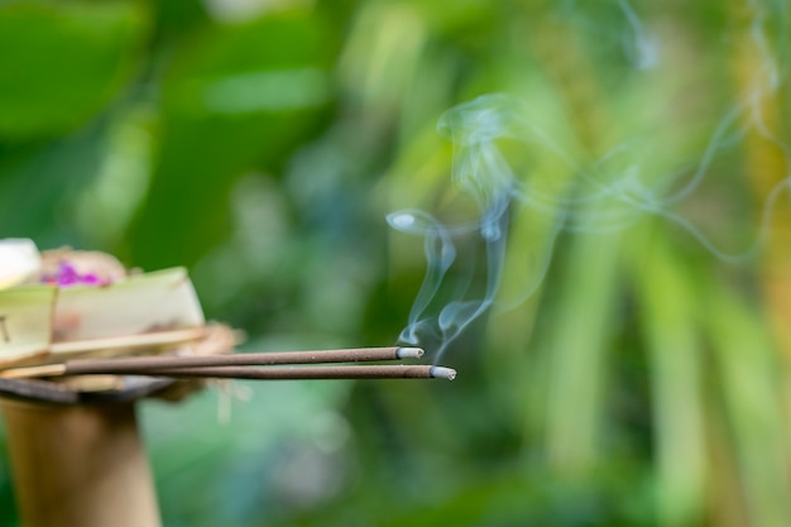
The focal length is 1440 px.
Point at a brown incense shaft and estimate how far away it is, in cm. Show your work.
Position in the image: (301, 372)
Endpoints: (91, 372), (452, 372)
Span in the image = 452 - 91 = 361 px
Real span ≈ 11.0 cm
Depth = focal length * real span / span in the image = 1440 * 11.0 / 361 = 43.9 cm
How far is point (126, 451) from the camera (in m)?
0.52
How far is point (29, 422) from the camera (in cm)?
51.7
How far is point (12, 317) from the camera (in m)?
0.49
